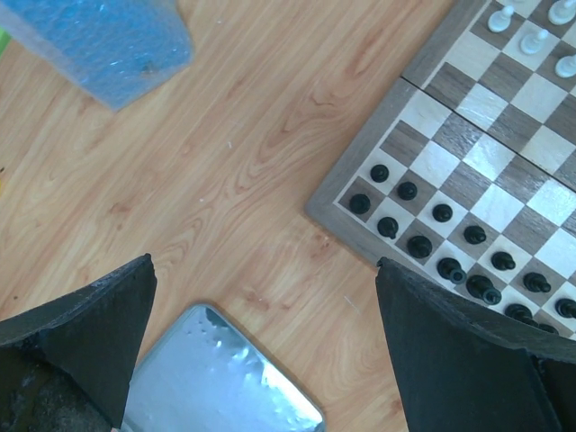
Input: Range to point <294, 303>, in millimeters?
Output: 389 mm
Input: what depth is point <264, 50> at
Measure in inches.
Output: 15 in
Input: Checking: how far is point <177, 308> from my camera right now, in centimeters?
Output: 41 cm
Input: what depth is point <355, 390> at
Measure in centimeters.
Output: 38 cm
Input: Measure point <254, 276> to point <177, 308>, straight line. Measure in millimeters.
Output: 94 mm
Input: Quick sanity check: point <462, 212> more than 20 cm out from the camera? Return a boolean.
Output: true
